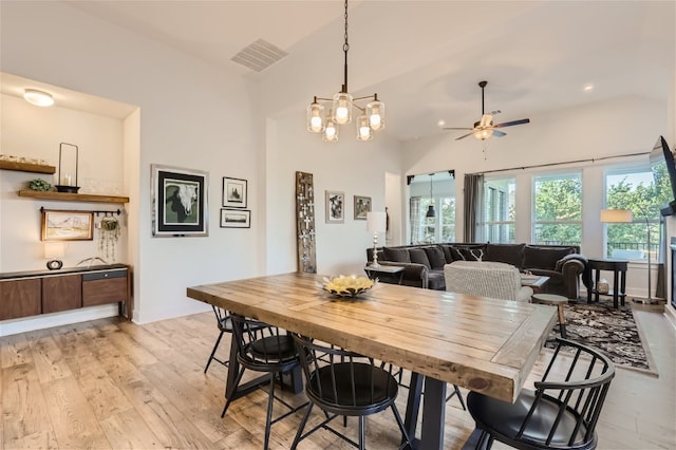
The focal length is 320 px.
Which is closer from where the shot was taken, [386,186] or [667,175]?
[667,175]

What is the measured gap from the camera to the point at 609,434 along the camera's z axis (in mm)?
1930

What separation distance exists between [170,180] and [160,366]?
256 centimetres

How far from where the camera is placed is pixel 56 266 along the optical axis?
3.92 metres

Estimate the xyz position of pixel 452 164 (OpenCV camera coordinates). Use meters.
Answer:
(2.81, -1.49, 7.73)

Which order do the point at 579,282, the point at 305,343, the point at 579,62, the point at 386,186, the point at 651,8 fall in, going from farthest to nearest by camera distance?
the point at 386,186 → the point at 579,282 → the point at 579,62 → the point at 651,8 → the point at 305,343

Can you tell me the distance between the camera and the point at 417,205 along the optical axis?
33.8 feet

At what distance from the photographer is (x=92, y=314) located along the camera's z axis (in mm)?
4273

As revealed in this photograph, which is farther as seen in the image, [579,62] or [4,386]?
[579,62]

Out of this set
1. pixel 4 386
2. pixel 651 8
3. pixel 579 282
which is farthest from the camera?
pixel 579 282

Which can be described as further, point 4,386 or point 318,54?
point 318,54

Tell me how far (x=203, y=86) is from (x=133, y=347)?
3.67m

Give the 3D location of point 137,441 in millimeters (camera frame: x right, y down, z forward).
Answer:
(-1177, 1270, 1855)

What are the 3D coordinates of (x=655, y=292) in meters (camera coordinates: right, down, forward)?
(5.45, 1.15, 5.42)

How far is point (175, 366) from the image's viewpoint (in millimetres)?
2848

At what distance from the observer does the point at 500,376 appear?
1.00 meters

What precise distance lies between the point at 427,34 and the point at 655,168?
387 centimetres

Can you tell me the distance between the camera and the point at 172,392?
7.86 ft

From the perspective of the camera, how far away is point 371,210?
7.52 m

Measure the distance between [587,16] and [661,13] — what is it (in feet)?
2.24

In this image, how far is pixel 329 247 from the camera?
21.5ft

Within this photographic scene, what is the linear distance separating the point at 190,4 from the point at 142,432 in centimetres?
411

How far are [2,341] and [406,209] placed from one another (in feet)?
25.6
